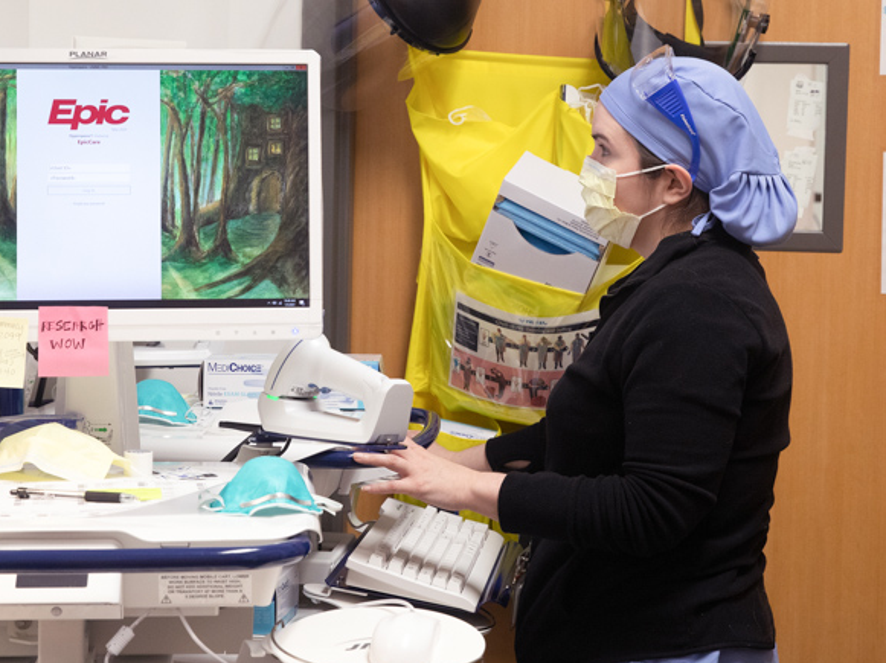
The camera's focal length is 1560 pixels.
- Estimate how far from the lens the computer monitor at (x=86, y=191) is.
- 171.9 centimetres
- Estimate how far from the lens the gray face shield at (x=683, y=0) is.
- 242.5 centimetres
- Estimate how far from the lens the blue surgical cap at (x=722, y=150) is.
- 172.4 centimetres
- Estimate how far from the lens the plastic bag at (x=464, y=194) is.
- 240.3 centimetres
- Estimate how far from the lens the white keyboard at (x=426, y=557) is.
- 179.2 centimetres
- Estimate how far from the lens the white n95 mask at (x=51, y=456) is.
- 165.7 centimetres
